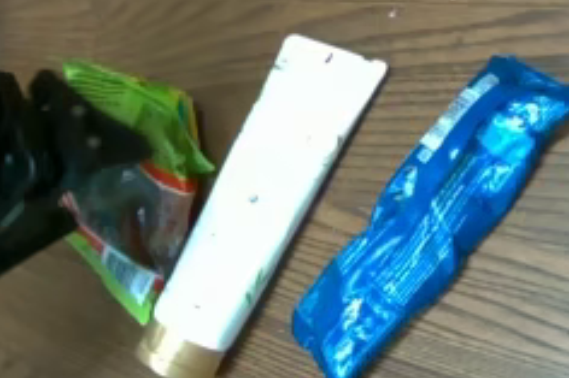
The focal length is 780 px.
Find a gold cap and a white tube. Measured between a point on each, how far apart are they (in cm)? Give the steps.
Gold cap: at (174, 355), depth ≈ 43.9 cm
White tube: at (324, 80), depth ≈ 45.7 cm
Gap in the image plane ≈ 17.8 cm
Depth gap = 45.7 - 43.9 = 1.8 cm
Straight-line distance = √(gap in the image plane² + depth gap²) = √(17.8² + 1.8²) = 17.9 cm
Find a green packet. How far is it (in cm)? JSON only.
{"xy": [131, 208], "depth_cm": 49.0}
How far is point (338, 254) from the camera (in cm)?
41.3
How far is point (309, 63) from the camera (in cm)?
46.6
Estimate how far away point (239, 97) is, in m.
0.51
